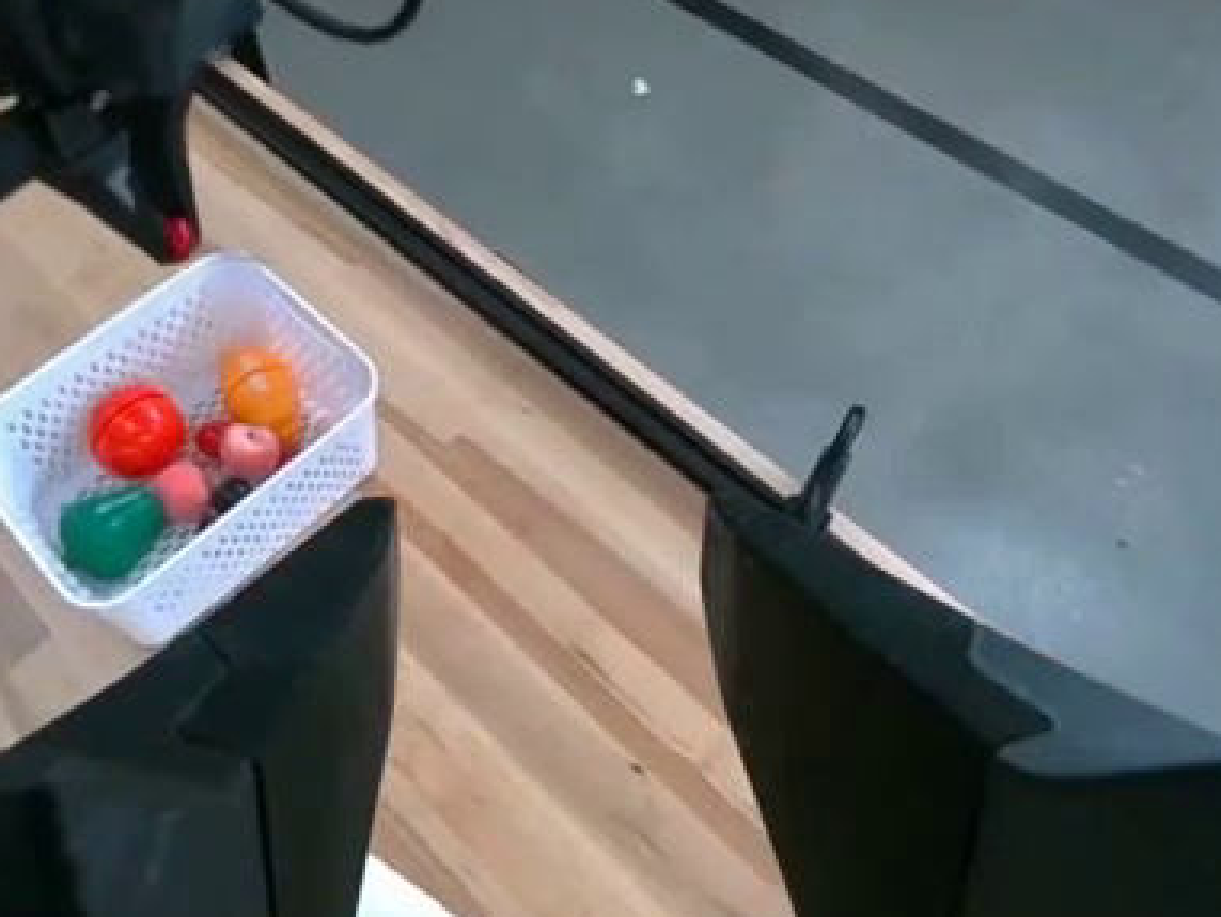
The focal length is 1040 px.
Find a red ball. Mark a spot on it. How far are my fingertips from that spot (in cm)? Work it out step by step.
Where the fingertips would meet: pixel (567, 540), depth ≈ 10.9 cm
Red ball: pixel (136, 421), depth ≈ 59.5 cm
Forward = object depth − fingertip depth = 59.5 − 10.9 = 48.6 cm
Right of the fingertips ≈ -20.0 cm
Down from the fingertips ≈ 1.5 cm
Total distance = √(forward² + right² + down²) = √(48.6² + (-20.0)² + 1.5²) = 52.6 cm
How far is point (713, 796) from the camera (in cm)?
51.6
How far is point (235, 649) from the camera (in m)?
0.071
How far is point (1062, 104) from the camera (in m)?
2.052
